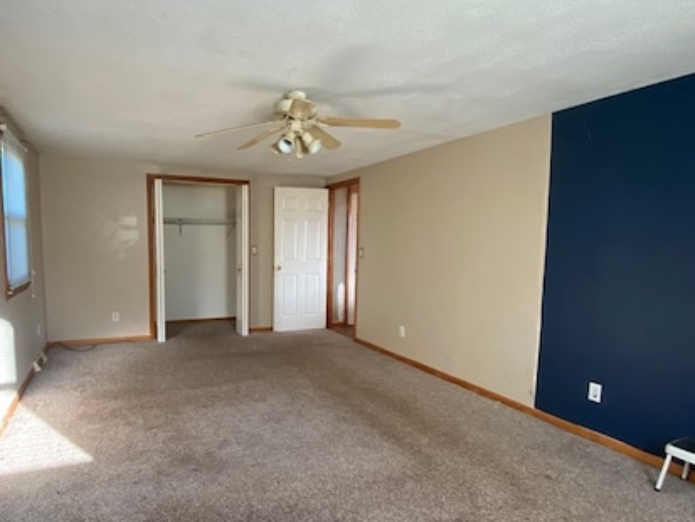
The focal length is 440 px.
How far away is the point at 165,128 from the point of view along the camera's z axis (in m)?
3.50

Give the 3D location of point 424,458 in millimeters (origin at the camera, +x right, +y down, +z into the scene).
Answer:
(441, 1193, 2678)

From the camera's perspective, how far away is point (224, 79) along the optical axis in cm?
249

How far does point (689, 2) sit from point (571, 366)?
2.22m

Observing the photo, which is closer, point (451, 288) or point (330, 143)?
point (330, 143)

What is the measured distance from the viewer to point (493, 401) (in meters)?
3.77

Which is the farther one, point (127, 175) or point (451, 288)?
point (127, 175)

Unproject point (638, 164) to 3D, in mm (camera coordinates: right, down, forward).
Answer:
(1721, -571, 3004)

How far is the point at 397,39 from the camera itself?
2.12 metres

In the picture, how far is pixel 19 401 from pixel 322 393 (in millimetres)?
2405

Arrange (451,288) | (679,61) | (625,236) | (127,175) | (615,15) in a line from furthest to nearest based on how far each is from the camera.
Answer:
(127,175) > (451,288) > (625,236) > (679,61) > (615,15)

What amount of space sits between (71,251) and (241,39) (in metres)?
4.01

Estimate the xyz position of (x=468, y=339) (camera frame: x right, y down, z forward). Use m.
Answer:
(1.03, 0.71, 4.08)

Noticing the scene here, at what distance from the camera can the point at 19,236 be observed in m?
3.40

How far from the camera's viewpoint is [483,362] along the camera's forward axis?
3.95 metres

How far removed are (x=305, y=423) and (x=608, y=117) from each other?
2.82 meters

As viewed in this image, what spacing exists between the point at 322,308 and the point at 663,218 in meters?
4.18

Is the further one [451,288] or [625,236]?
[451,288]

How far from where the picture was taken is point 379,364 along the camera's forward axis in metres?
4.68

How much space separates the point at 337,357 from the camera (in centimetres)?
484

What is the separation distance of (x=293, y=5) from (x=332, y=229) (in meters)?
4.61

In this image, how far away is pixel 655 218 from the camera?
2.92 metres

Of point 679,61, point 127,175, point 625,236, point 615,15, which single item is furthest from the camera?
point 127,175
